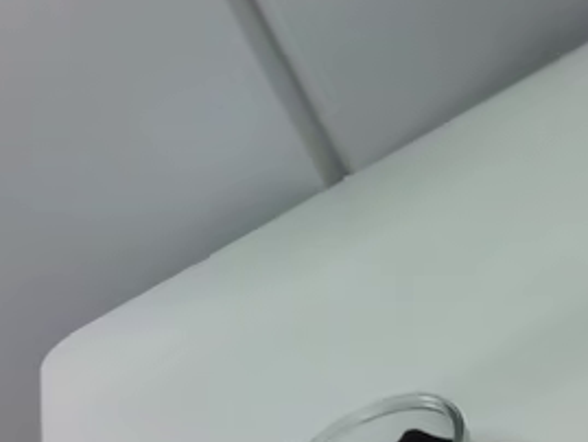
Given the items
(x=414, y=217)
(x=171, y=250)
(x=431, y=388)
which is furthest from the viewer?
(x=171, y=250)

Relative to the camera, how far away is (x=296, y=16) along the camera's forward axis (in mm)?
831

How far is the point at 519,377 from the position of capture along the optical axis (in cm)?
56.9

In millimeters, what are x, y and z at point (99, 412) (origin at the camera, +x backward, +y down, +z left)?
(-736, 106, 107)

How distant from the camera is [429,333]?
635mm

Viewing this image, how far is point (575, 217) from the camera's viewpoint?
660mm

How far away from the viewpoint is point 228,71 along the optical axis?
83.5 centimetres

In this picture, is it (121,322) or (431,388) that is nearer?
(431,388)

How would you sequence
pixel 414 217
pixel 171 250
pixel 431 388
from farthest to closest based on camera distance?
pixel 171 250
pixel 414 217
pixel 431 388

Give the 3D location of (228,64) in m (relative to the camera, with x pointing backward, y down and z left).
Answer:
(-0.834, -0.098, 0.041)

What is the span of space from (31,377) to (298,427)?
329 millimetres

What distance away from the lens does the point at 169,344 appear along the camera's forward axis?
764mm

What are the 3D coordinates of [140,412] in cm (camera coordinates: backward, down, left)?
(-71.1, 10.2, 8.2)

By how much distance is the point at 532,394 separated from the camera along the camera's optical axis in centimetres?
55.3

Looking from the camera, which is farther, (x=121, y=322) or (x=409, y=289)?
(x=121, y=322)

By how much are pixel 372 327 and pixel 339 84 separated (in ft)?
0.77

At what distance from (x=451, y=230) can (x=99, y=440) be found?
0.22 metres

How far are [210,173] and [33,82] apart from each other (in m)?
0.12

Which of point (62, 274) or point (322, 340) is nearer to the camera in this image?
point (322, 340)

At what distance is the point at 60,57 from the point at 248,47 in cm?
11.5

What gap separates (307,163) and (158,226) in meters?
0.10

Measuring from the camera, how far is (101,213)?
859mm

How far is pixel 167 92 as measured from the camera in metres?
0.83
